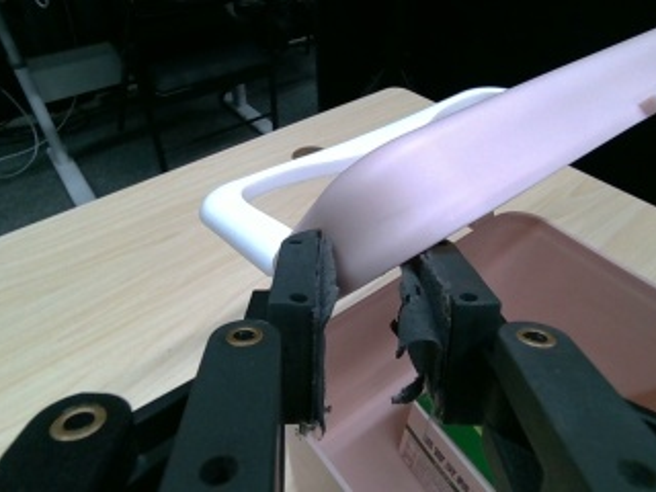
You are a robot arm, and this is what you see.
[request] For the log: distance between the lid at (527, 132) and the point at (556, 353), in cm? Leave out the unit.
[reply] 5.8
